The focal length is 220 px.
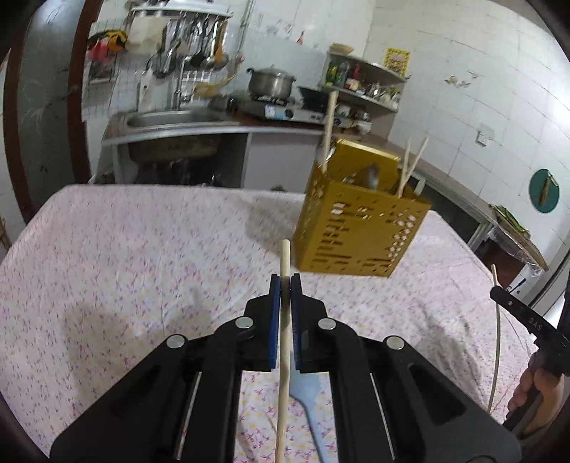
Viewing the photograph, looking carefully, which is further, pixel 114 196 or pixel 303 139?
pixel 303 139

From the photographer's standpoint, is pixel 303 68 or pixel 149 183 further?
pixel 303 68

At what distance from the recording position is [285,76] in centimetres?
97.4

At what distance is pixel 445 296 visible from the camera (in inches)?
11.47

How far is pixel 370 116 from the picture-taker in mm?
1829

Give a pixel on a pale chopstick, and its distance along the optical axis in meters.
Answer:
[284, 342], 0.109 meters

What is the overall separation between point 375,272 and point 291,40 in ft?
5.521

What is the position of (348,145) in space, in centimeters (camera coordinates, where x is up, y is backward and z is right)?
(10.6, -26.5, 8.4)

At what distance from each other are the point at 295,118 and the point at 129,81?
3.185 feet

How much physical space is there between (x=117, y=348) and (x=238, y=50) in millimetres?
1495

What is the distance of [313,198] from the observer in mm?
264

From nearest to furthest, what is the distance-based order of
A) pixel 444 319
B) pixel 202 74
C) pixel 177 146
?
pixel 444 319
pixel 177 146
pixel 202 74

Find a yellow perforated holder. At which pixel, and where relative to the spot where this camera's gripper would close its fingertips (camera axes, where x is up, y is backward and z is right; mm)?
(360, 228), offset (33, -121, 90)

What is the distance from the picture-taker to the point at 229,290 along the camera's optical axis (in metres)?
0.234

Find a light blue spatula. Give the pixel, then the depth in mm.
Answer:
(306, 402), 148 mm

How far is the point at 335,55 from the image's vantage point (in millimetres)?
1399

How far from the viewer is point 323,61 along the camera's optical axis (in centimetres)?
145.8

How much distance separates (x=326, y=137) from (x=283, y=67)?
151.8 centimetres

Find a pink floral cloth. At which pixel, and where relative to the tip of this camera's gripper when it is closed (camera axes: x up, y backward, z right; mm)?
(143, 256), offset (-3, -104, -178)

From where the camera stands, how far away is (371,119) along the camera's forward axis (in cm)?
183.2

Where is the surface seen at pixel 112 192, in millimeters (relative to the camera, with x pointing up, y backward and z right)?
(67, -323, -331)
